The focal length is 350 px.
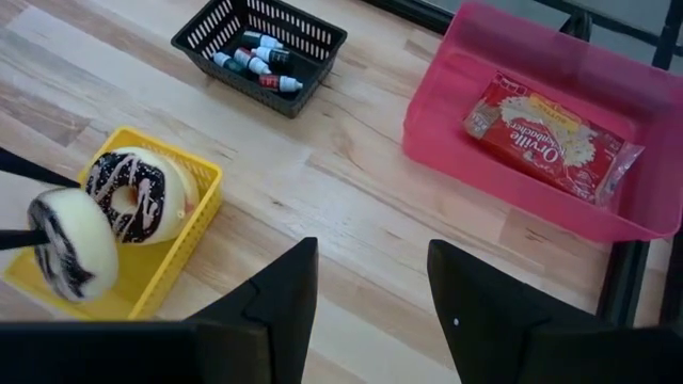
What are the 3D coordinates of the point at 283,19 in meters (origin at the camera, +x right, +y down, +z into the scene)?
(-0.068, -0.203, 0.402)

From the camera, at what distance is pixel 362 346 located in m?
0.31

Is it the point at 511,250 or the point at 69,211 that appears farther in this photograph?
the point at 511,250

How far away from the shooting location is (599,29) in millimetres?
1566

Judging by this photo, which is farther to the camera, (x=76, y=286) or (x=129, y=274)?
(x=129, y=274)

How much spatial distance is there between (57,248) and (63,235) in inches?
0.40

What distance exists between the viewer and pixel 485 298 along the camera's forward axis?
7.1 cm

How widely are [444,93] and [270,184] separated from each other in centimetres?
23.3

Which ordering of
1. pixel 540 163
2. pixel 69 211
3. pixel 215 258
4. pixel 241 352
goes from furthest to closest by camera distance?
pixel 540 163 > pixel 215 258 > pixel 69 211 > pixel 241 352

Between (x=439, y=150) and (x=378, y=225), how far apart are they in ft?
0.31

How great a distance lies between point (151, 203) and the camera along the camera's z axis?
0.27 meters

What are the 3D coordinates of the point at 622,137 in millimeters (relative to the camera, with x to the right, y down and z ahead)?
(330, -66, 403)

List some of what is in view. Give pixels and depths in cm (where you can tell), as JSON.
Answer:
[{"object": "pink tray", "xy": [502, 139], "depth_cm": 37.4}, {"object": "yellow basket", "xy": [160, 256]}, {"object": "red food packet", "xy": [550, 134], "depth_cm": 37.8}]

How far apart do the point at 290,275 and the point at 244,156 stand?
318mm

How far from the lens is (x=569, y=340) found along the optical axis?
0.05 metres

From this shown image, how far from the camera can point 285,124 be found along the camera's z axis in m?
0.39

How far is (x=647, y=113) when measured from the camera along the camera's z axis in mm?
394

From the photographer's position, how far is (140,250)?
0.33 metres
